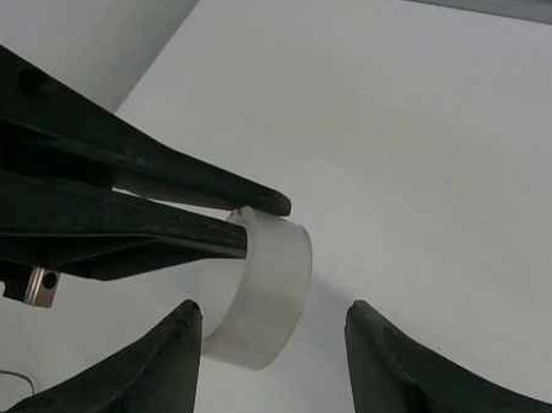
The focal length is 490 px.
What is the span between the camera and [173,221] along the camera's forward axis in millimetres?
142

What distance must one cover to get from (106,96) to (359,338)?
0.821 meters

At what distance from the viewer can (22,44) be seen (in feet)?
2.403

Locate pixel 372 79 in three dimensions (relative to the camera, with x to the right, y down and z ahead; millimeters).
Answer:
(106, -139, 541)

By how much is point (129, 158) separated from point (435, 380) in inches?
3.95

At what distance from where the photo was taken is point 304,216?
0.502 m

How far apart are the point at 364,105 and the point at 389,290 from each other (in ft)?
0.693

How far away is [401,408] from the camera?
0.081m

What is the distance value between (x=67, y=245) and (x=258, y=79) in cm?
50.6

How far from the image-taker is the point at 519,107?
1.447 ft

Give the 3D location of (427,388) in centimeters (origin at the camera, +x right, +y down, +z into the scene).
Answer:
(2.5, 3.0, 7.8)

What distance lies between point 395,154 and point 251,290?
0.374 metres

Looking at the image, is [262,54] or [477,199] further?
[262,54]

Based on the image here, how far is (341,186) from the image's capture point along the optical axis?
496 mm

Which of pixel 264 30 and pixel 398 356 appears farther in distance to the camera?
pixel 264 30

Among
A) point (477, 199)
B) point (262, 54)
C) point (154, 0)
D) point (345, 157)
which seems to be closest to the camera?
point (477, 199)

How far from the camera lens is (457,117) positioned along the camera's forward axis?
46.7 cm

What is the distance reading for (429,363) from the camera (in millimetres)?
92

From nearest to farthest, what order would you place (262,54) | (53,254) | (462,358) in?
(53,254) → (462,358) → (262,54)

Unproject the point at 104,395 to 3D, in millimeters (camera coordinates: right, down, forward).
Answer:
(-27, 30, 76)

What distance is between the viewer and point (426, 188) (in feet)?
1.475

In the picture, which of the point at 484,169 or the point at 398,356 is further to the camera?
the point at 484,169

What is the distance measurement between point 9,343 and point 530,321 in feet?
2.069
